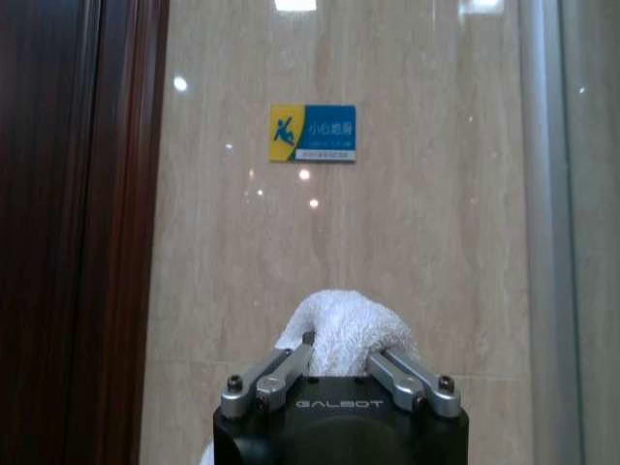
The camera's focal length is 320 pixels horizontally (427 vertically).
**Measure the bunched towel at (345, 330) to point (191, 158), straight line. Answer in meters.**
Around 0.366 meters, point to point.

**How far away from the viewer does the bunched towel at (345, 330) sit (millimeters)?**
Around 164 millimeters.

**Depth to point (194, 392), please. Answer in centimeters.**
Depth: 41.9 centimeters.

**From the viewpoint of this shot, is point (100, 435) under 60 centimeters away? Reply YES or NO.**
YES

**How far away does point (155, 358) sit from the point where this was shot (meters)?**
Depth: 0.426 meters.

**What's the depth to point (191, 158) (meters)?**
About 0.452 meters.

